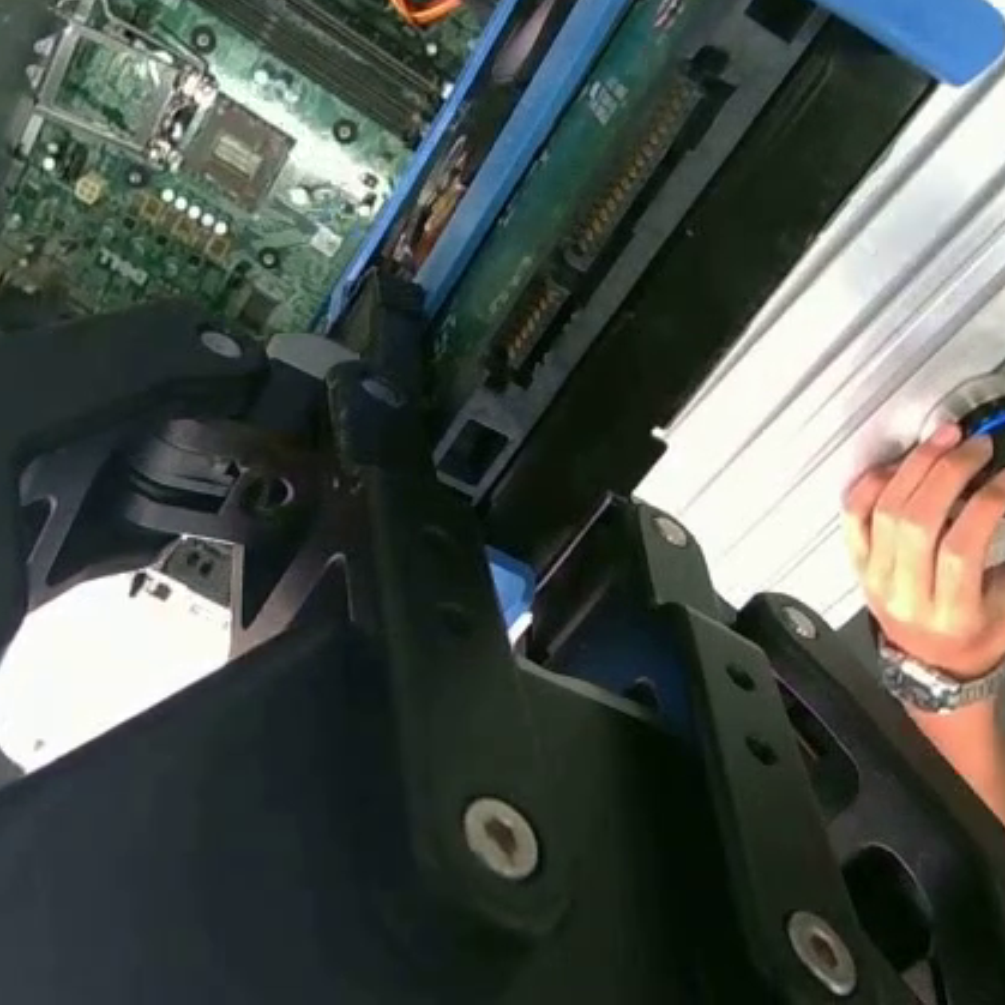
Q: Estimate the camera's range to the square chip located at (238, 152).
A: 0.451 metres
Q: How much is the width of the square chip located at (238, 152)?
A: 0.041 metres
